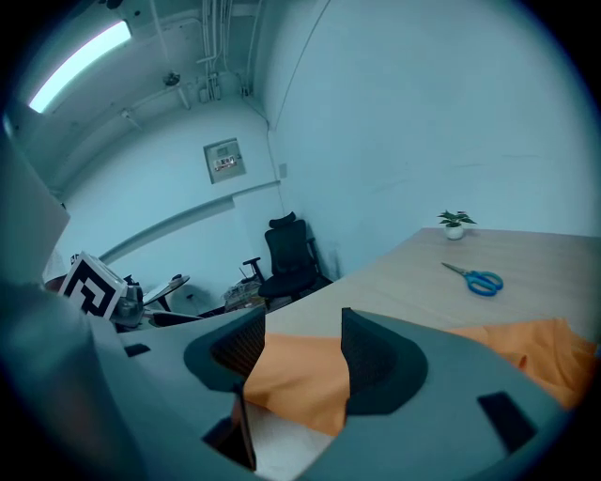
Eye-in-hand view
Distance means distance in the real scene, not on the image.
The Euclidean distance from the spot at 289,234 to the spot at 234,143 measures 1.39 m.
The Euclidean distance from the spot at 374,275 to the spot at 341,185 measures 0.74 m.
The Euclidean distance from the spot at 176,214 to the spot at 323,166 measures 1.75 m.
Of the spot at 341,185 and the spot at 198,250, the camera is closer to the spot at 341,185.
